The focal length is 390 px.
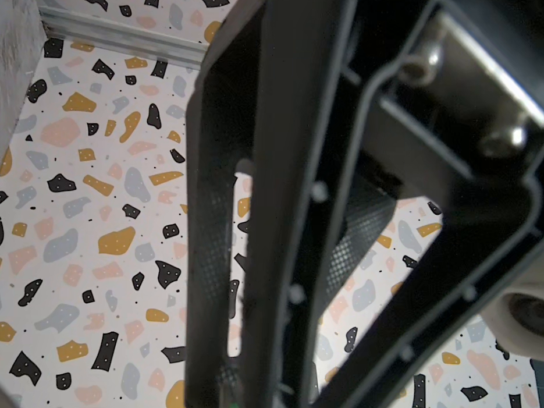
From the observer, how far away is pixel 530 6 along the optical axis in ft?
0.206

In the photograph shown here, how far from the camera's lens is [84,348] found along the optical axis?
0.513 metres

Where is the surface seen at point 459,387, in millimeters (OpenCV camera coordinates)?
(317, 298, 680)

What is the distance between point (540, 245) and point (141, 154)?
665 mm

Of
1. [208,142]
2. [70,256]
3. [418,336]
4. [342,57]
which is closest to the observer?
[342,57]

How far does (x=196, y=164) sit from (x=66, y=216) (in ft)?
1.905

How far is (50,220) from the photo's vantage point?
1.889 feet

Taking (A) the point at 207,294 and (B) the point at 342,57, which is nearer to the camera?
(B) the point at 342,57

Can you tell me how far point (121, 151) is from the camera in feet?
2.183

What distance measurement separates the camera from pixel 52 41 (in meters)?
0.719

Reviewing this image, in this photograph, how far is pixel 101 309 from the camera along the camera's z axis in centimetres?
54.3

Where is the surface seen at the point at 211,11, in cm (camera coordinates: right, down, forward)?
(-11.2, -31.3, 72.8)

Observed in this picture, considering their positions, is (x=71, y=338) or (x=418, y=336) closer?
(x=418, y=336)

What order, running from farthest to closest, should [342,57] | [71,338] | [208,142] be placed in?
[71,338] → [208,142] → [342,57]

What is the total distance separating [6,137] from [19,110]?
0.268 ft

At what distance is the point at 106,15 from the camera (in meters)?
0.726

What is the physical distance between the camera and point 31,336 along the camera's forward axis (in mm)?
498

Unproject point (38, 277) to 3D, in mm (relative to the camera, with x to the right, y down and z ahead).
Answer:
(-345, 102, 534)

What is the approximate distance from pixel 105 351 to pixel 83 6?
0.568 meters

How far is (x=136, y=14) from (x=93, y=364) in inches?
22.48

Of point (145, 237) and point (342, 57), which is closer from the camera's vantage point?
point (342, 57)

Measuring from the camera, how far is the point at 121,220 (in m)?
0.612

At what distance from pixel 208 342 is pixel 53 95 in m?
0.719
